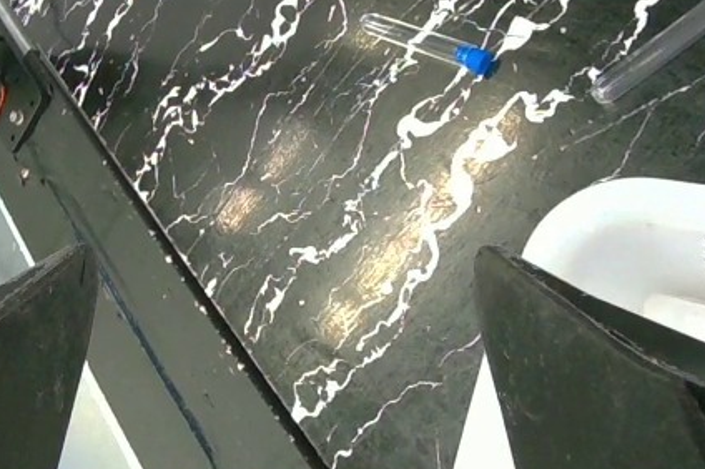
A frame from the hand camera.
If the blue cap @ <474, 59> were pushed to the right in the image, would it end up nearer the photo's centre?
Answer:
no
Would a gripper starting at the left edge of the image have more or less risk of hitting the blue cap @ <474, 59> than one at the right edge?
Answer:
less
